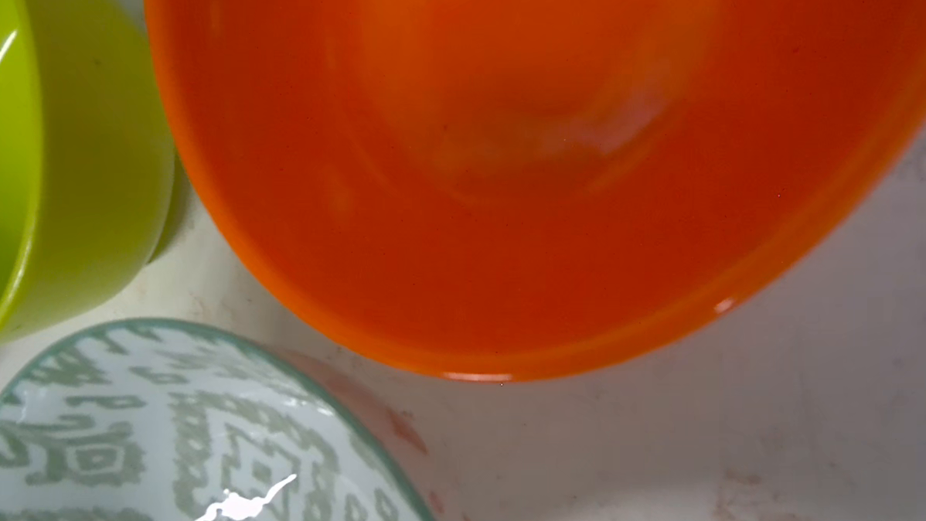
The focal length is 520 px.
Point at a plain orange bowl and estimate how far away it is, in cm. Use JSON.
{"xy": [536, 106], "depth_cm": 10.8}
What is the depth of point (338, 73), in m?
0.104
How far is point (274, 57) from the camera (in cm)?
9.5
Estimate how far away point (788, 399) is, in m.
0.108
